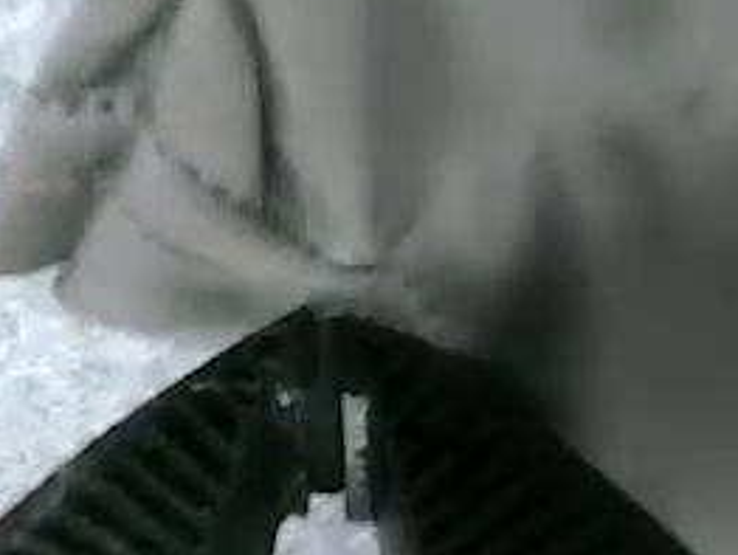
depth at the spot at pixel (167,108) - 11.5 centimeters
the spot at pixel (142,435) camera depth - 11.1 centimeters
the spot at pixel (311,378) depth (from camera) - 12.2 centimeters
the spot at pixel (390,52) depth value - 10.6 centimeters
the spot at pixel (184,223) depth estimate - 12.4 centimeters
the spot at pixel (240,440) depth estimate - 11.2 centimeters
